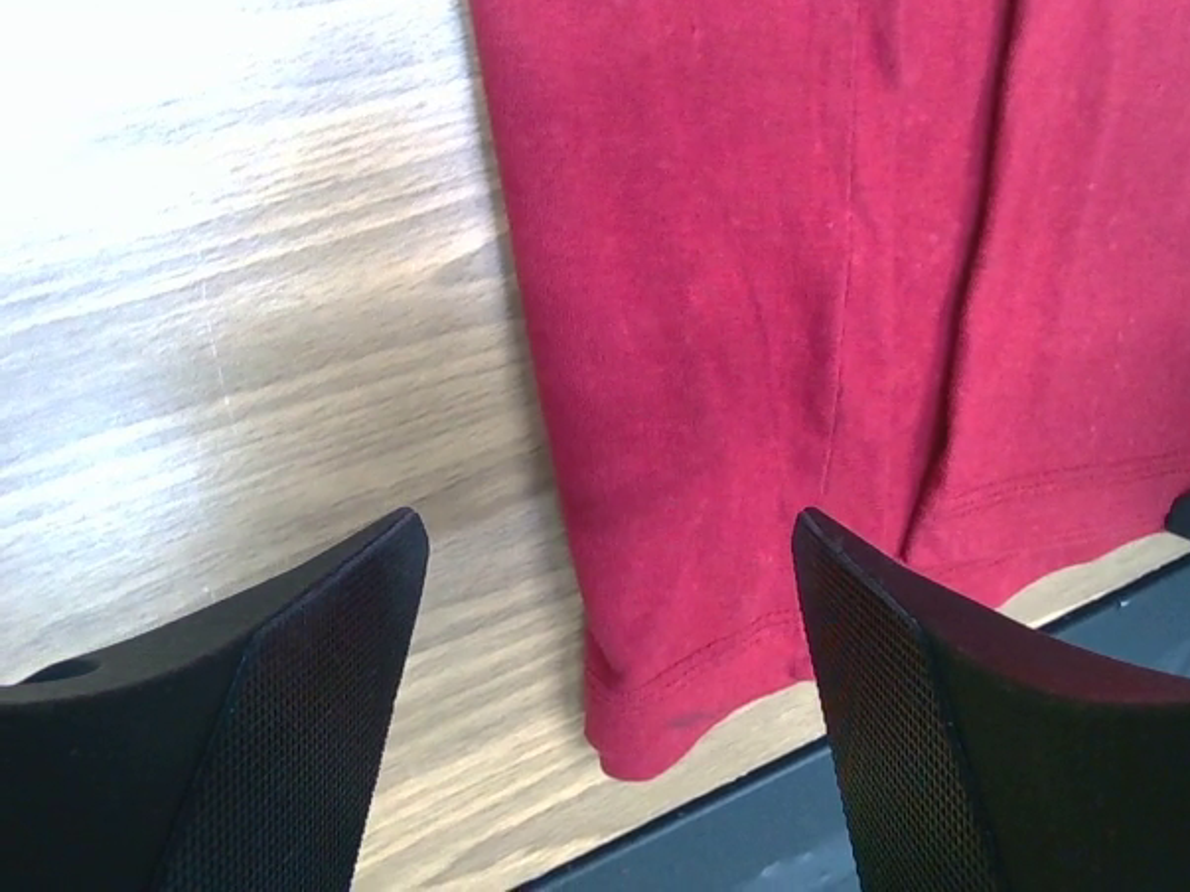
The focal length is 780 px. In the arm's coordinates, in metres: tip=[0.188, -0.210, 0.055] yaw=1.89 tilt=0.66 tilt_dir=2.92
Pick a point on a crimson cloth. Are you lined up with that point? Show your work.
Crimson cloth: pixel (889, 225)
Where the gripper would land if it went straight down: (550, 461)
Gap right in the image ≈ 0.095 m
Gap up in the image ≈ 0.051 m
Image right, in the arm's axes = (cos(yaw), sin(yaw)) = (cos(1.89), sin(1.89)) = (-0.314, 0.949)
Image up, in the arm's axes = (-sin(yaw), cos(yaw)) = (-0.949, -0.314)
Move = gap right * image right + gap up * image up = 0.095 * (-0.314, 0.949) + 0.051 * (-0.949, -0.314) = (-0.078, 0.074) m
Goal = tip + move = (0.188, -0.210) + (-0.078, 0.074) = (0.110, -0.136) m
Distance to move = sqrt((-0.078)^2 + 0.074^2) = 0.108 m
Lined up (within 0.02 m)? 0.108 >= 0.02, so no
